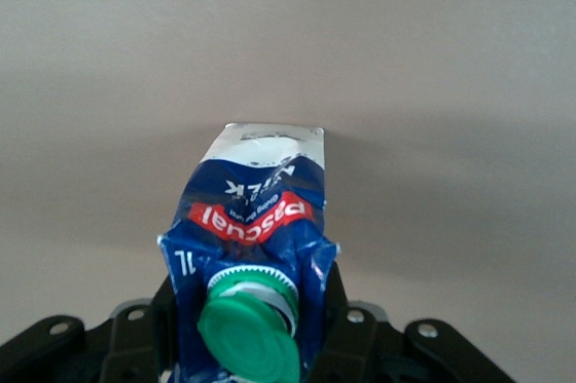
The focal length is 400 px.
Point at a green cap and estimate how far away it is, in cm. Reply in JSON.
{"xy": [249, 316], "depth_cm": 11.3}
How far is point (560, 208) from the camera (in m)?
0.311
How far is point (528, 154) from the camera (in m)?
0.303
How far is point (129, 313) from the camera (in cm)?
11.6
